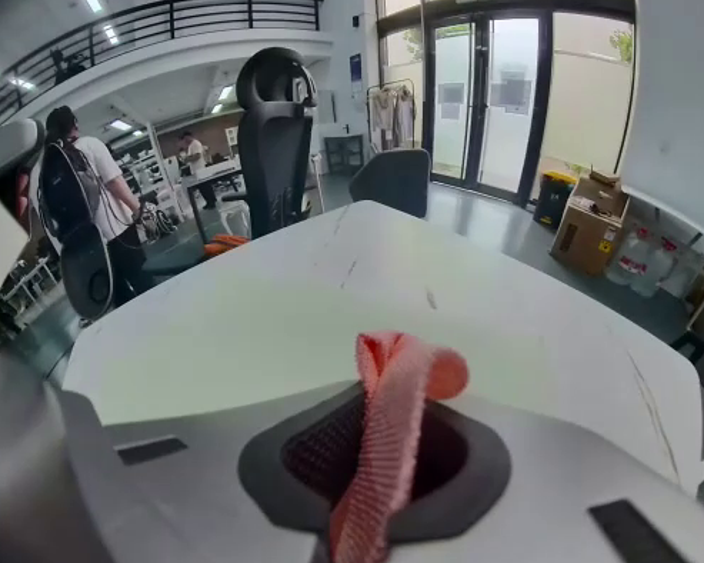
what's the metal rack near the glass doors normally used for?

hanging clothes

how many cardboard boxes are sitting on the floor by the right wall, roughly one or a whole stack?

about one

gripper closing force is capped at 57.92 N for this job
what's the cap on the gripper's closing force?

the closing force is capped at 57.92 N.

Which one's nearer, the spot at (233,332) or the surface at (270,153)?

That's the spot at (233,332).

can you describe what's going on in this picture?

a pink strip of fabric is held up close to the camera over a white table, with office chairs, people and glass doors in the background of a large room.

